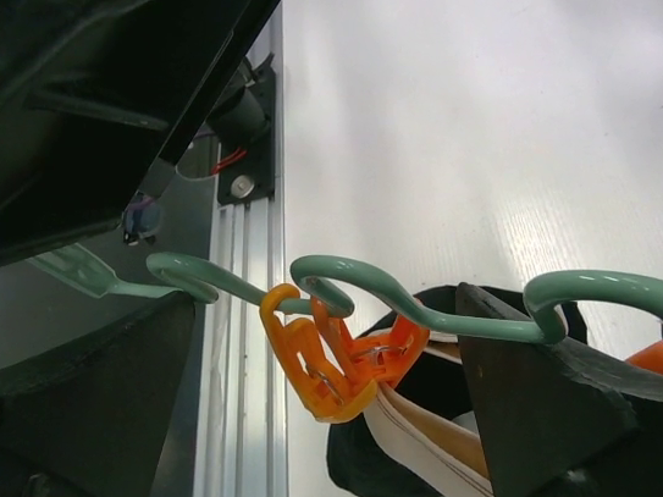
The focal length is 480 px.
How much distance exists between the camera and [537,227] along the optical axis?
0.403m

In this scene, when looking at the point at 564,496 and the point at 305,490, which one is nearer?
the point at 564,496

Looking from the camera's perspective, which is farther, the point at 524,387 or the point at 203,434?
the point at 203,434

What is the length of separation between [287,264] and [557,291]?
1.294 ft

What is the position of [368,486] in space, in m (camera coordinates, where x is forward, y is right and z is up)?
(0.344, 0.026, -0.168)

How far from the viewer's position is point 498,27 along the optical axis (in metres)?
0.510

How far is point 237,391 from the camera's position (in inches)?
17.41

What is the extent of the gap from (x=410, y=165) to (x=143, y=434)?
0.404m

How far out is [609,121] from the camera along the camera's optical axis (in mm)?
418

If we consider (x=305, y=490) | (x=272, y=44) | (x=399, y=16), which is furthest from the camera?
(x=272, y=44)

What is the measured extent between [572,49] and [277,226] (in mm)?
344

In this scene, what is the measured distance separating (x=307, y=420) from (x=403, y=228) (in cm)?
18.9

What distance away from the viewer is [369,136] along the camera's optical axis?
51.2 cm

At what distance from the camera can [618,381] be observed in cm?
7.4

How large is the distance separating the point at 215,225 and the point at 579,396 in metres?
0.497

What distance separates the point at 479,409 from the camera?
0.415 feet

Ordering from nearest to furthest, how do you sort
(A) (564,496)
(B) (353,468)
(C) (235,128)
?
(A) (564,496), (B) (353,468), (C) (235,128)

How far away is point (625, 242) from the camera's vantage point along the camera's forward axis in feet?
1.220

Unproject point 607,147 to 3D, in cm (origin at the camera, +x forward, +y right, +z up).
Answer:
(40.9, 24.0, 8.8)

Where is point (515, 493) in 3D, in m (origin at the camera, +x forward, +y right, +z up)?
(0.100, 0.038, -0.051)

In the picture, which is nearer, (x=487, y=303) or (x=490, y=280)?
(x=487, y=303)

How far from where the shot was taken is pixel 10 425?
0.225 feet

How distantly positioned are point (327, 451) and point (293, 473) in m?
0.039
